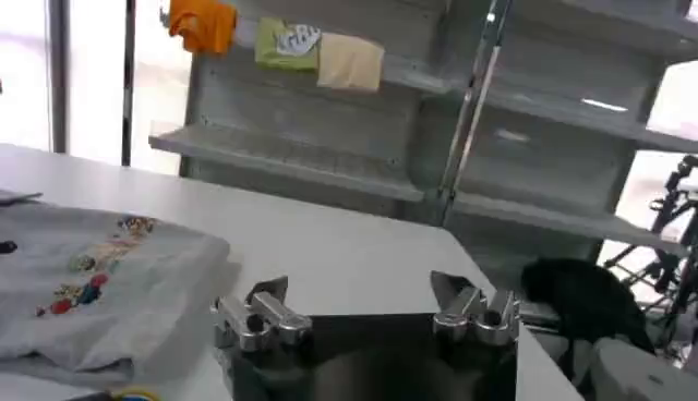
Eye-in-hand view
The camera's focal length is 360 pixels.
Operator: Distance from camera: which is greater, the cloth @ (142,286) or the spot at pixel (82,108)?
Robot: the spot at pixel (82,108)
Operator: Distance from camera: which is greater, the shirt @ (94,289) or the spot at pixel (82,196)?
Robot: the spot at pixel (82,196)
Operator: Distance from camera: which is greater, the spot at pixel (649,198) or the spot at pixel (175,144)?
Robot: the spot at pixel (649,198)
